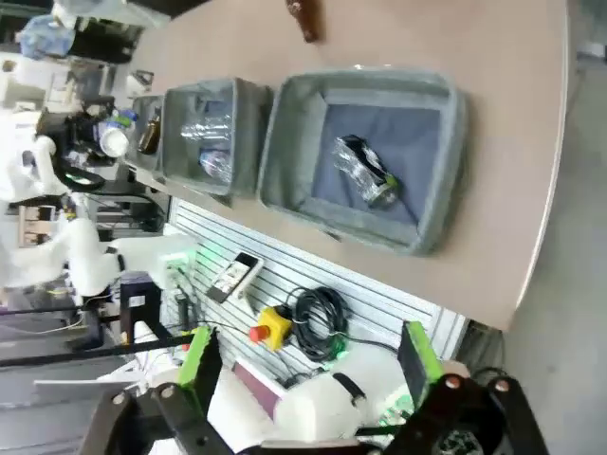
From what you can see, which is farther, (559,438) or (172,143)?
(559,438)

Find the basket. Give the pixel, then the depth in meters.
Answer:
(285,142), 0.553 meters

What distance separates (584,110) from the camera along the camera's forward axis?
33.99 inches

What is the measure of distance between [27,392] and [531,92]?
435.3 centimetres

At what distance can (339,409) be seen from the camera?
17.68 inches

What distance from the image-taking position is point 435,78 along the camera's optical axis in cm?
35.3

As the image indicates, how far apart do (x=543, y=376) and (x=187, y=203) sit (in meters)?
1.451

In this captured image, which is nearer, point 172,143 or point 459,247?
point 459,247

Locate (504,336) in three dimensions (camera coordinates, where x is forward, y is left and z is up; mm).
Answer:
(1098, -758, -390)

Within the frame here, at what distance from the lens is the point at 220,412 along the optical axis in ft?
1.278

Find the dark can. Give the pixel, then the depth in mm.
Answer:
(365, 171), 456 mm

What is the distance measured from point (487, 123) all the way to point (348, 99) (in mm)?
224

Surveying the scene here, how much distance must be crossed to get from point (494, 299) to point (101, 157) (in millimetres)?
667

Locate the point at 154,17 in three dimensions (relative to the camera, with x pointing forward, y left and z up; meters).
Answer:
(1.048, 0.577, 0.837)

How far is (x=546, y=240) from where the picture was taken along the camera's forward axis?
1.005 metres

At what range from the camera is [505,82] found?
1.174 ft

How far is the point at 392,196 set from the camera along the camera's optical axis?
18.16 inches

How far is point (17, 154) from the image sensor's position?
42.4cm

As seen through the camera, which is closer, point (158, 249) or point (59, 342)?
point (158, 249)
